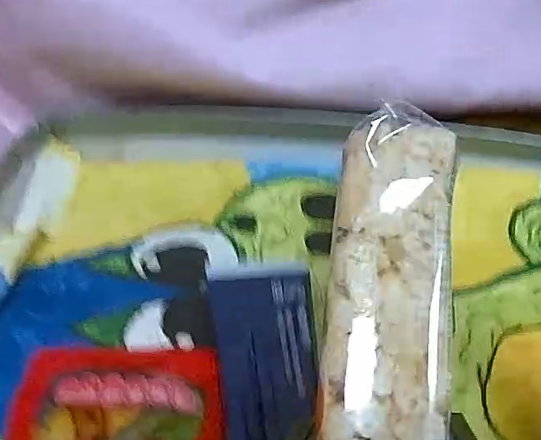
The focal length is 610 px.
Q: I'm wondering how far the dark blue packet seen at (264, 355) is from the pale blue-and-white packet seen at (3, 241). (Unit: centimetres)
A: around 14.0 centimetres
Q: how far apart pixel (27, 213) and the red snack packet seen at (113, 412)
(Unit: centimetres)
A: around 13.4 centimetres
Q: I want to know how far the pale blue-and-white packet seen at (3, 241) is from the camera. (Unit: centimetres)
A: around 26.9 centimetres
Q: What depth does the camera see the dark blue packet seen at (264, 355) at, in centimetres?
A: around 22.4 centimetres
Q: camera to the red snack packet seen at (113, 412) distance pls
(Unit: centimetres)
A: around 19.5 centimetres
